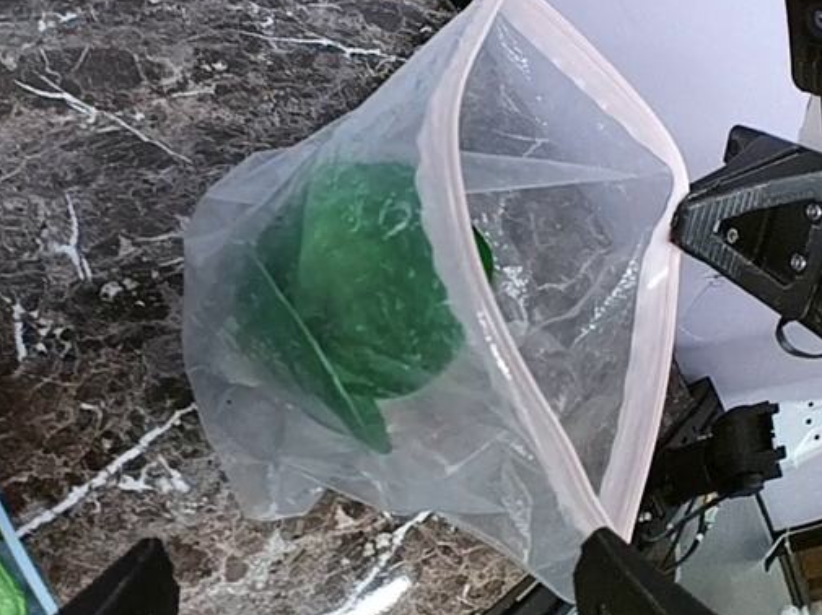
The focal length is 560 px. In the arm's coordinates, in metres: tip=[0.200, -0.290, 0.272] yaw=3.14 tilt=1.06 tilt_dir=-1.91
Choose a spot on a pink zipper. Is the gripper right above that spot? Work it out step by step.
Pink zipper: at (656, 287)
Where the gripper would land: (156, 565)
Offset right in the picture ≈ 0.108 m
Offset up in the picture ≈ 0.084 m
Picture right, in the arm's axes = (cos(yaw), sin(yaw)) = (cos(3.14), sin(3.14)) = (-1.000, 0.002)
Picture up, in the arm's axes = (-sin(yaw), cos(yaw)) = (-0.002, -1.000)
Move = offset right × picture right + offset up × picture up = 0.108 × (-1.000, 0.002) + 0.084 × (-0.002, -1.000) = (-0.108, -0.084) m
New position = tip + move = (0.200, -0.290) + (-0.108, -0.084) = (0.092, -0.374) m
Length of the move = √((-0.108)² + (-0.084)²) = 0.137 m
Lined up (within 0.02 m)? 0.137 ≥ 0.02, so no
